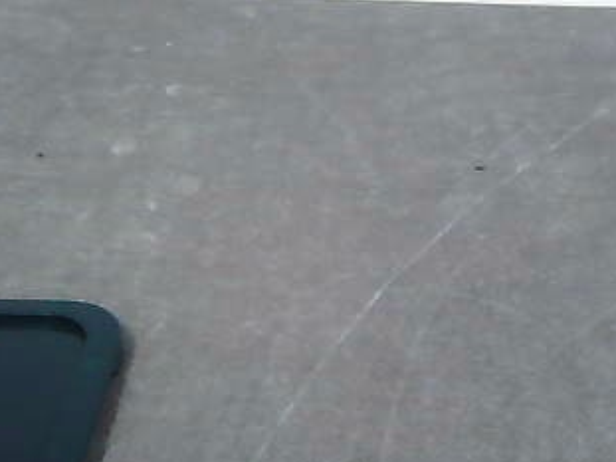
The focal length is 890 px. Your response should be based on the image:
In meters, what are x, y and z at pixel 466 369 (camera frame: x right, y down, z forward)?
(0.059, 0.051, 0.327)

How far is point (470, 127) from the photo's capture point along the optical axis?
0.517 metres

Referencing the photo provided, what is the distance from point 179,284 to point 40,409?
0.089 metres

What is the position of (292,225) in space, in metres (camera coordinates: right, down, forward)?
(-0.007, -0.003, 0.415)

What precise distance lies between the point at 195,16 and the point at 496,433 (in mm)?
460

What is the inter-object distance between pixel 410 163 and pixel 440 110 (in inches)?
3.02

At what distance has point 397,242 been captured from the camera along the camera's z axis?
0.404 m

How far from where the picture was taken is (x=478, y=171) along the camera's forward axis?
0.469m

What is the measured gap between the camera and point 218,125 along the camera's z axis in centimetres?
50.7

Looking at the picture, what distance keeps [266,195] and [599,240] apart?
159 millimetres

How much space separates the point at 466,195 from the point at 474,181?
0.017 m

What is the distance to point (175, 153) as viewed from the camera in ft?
1.558

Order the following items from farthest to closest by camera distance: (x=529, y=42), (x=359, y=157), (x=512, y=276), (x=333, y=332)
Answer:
(x=529, y=42) > (x=359, y=157) > (x=512, y=276) > (x=333, y=332)

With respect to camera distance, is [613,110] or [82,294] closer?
[82,294]

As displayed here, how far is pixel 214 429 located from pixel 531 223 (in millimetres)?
200

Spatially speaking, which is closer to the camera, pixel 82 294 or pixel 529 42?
pixel 82 294

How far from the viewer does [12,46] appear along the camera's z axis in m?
0.598

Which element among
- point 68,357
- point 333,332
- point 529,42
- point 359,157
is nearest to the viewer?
point 68,357

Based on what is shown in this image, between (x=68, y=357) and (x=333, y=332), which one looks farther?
(x=333, y=332)

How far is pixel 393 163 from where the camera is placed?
47.3 centimetres

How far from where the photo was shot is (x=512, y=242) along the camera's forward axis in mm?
407

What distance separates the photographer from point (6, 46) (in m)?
0.597

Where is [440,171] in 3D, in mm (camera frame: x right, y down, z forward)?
(69, -31, 468)
